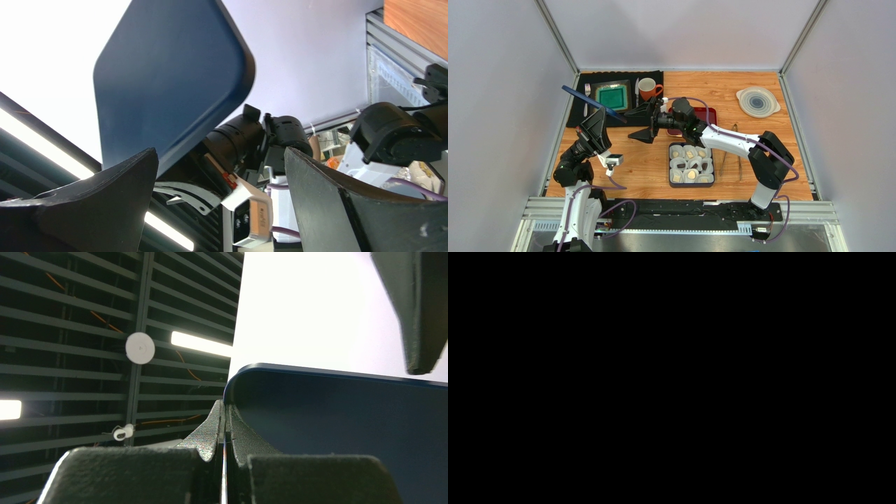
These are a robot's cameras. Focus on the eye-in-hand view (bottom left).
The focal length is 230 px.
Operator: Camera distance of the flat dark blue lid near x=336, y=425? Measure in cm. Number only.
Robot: 15.3
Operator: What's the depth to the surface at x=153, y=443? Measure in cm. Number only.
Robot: 225.8
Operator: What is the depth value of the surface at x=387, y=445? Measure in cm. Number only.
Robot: 15.5
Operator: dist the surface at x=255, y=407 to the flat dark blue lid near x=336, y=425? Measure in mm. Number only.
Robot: 57
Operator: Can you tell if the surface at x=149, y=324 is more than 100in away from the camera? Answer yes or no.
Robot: No.
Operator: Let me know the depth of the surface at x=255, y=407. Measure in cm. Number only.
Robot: 15.3
